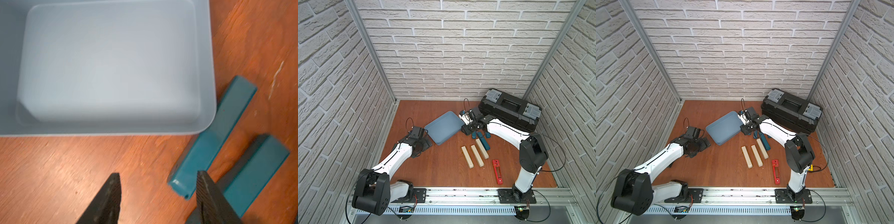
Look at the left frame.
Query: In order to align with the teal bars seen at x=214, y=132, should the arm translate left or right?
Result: right
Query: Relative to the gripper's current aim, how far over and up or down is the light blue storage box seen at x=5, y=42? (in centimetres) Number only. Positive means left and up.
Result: 20.7, 3.9
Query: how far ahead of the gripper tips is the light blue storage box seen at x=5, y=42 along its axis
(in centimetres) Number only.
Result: 15.6
